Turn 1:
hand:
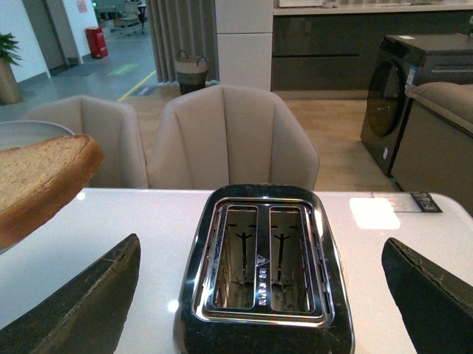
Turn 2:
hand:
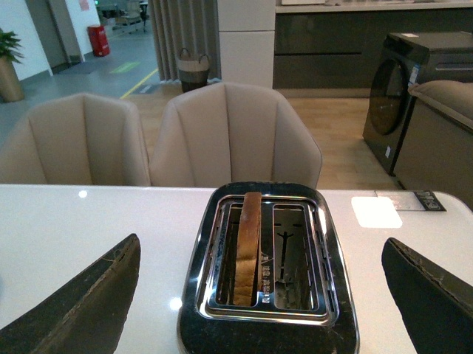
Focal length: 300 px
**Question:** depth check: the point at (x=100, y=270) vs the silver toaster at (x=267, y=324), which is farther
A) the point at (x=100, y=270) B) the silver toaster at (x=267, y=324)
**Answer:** B

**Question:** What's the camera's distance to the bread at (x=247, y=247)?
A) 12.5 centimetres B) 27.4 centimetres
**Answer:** B

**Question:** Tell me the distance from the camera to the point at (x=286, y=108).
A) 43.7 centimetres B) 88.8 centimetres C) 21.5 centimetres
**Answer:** B

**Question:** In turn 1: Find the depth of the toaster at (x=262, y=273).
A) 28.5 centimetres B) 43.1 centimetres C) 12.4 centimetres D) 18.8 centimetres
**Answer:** A

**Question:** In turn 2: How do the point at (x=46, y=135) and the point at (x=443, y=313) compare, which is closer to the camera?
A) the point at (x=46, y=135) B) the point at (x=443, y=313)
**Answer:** B

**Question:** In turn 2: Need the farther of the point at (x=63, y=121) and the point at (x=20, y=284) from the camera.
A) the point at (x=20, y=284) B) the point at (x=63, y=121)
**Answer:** B

